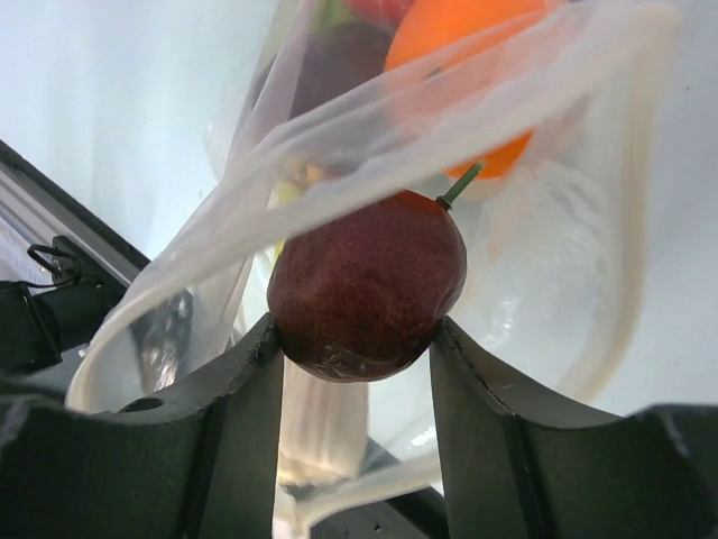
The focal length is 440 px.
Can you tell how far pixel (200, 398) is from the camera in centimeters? approx. 8.1 cm
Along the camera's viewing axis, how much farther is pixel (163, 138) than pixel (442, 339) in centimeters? approx. 24.6 cm
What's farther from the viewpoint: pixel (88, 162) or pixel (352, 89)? pixel (88, 162)
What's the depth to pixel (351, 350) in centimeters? approx. 11.9 cm
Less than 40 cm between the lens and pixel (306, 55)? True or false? true
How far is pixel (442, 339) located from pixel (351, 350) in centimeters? approx. 2.7 cm
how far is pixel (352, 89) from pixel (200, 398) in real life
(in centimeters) approx. 22.6 cm
